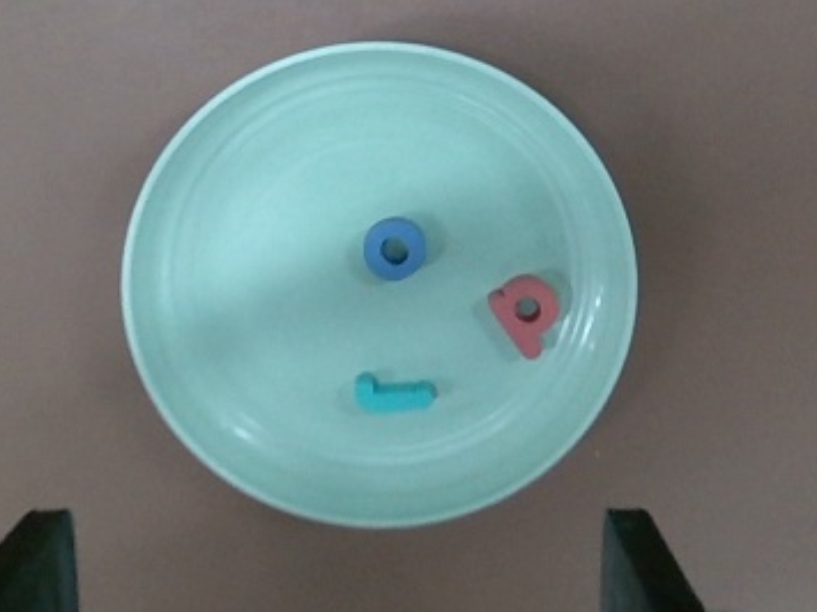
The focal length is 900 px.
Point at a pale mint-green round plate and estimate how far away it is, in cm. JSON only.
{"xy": [261, 314], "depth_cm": 36.8}
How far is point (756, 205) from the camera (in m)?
0.37
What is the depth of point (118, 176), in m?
0.36
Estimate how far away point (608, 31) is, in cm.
34.9
